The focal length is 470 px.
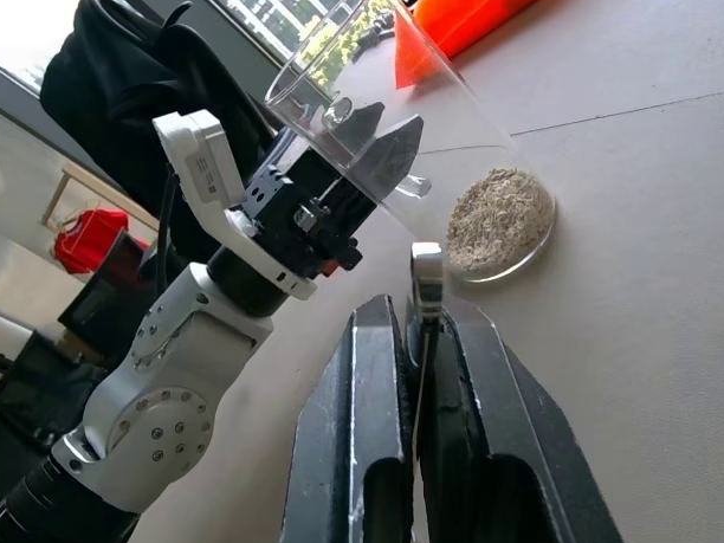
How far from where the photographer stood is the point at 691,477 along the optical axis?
12.7 centimetres

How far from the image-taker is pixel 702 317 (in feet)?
0.490

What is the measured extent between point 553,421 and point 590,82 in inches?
10.33

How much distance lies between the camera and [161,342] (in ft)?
0.772

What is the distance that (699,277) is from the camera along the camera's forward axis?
0.517ft

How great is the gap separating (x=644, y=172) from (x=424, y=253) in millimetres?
177

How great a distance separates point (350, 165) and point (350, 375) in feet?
0.514

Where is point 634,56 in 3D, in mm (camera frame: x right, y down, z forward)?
(144, -114, 248)

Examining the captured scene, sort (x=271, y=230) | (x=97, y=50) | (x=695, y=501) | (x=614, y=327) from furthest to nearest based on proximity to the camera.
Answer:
1. (x=97, y=50)
2. (x=271, y=230)
3. (x=614, y=327)
4. (x=695, y=501)

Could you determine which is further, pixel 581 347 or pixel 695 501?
pixel 581 347

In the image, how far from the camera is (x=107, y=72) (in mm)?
858

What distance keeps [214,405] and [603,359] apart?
0.625 ft

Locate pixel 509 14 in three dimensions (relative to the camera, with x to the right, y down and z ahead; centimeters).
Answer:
(12.4, -21.6, 39.6)

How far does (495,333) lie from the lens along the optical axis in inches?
3.05

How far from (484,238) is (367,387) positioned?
0.609ft

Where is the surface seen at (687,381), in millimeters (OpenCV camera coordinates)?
(99, 34, 142)

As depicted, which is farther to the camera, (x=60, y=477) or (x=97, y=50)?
(x=97, y=50)

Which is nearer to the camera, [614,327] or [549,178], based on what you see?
[614,327]

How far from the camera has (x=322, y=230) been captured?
0.799 ft

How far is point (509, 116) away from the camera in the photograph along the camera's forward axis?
12.45 inches

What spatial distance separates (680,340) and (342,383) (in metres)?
0.134

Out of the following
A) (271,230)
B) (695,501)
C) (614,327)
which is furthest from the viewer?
(271,230)

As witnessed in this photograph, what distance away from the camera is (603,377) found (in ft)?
0.531
